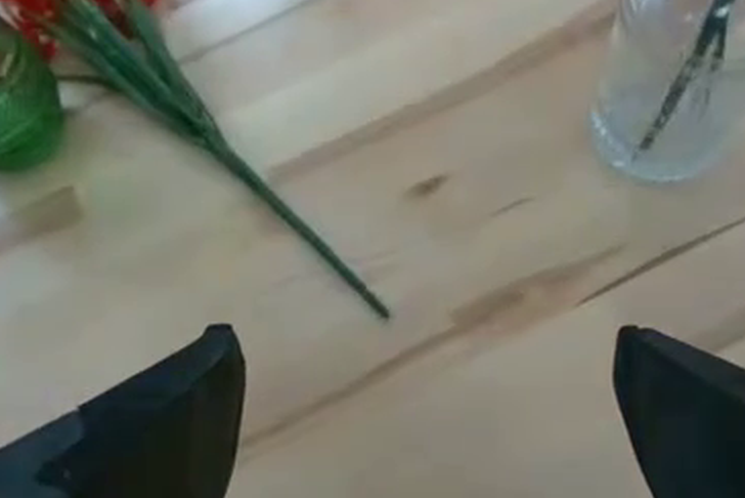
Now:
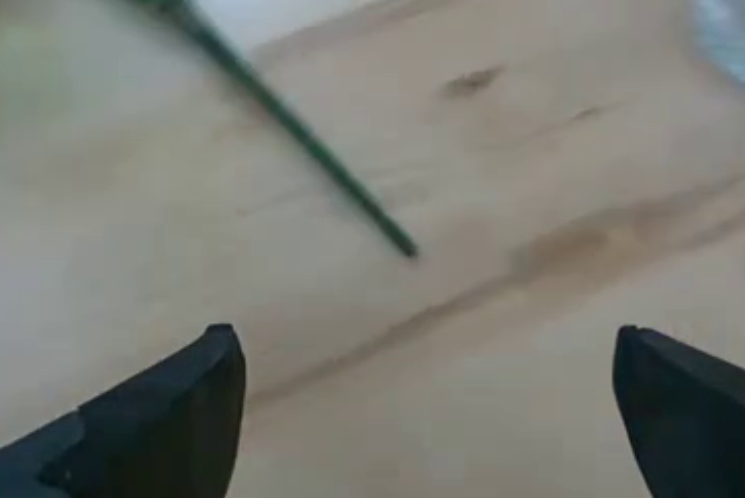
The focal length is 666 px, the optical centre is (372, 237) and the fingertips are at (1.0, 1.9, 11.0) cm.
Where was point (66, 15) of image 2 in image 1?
[136, 151]
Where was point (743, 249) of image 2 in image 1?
[625, 299]
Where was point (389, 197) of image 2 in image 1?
[369, 276]
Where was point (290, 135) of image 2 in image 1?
[296, 232]
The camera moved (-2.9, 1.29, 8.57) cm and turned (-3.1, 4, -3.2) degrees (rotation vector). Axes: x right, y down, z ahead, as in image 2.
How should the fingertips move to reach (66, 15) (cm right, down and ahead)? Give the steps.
Match in image 1: (136, 151)
Lens distortion: small
Without the rotation = (136, 151) rotated by (3.1, -4, 3.2) degrees = (86, 96)
Disparity in y = 96 - 15 = 81 px
Pixels from centre = 96 - 237 = -141 px
Depth = (focal length × move down - pixels from centre × move ahead) / disparity = (666 × 1.29 - (-141) × 8.57) / 81 = (859.14 - (-1208.37)) / 81 = 2067.51 / 81 = 25.5 cm
Right of the camera ≈ -11.9 cm
Down from the camera ≈ -8.6 cm
Offset = (right, down, depth) - fingertips = (-11.9, -8.6, 25.5) - (1.0, 1.9, 11.0) = (-12.9, -10.5, 14.5) cm
Would closing now pinch that exact spot? no
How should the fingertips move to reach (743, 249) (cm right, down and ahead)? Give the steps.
Match in image 1: (625, 299)
Lens distortion: small
Without the rotation = (625, 299) rotated by (3.1, -4, 3.2) degrees = (569, 274)
Disparity in x = 569 - 743 = -174 px
Pixels from centre = 569 - 372 = 197 px
Depth = (focal length × move right - pixels from centre × move ahead) / disparity = (666 × (-2.9) - 197 × 8.57) / (-174) = (-1931.4 - 1688.29) / (-174) = -3619.69 / (-174) = 20.8 cm
Right of the camera = (x - centre x) × depth / focal length = (743 - 372) × 20.8 / 666 = 11.6 cm
Down from the camera = (y - centre y) × depth / focal length = (249 - 237) × 20.8 / 666 = 0.4 cm
Offset = (right, down, depth) - fingertips = (11.6, 0.4, 20.8) - (1.0, 1.9, 11.0) = (10.6, -1.5, 9.8) cm
Would closing now pinch that exact spot? no
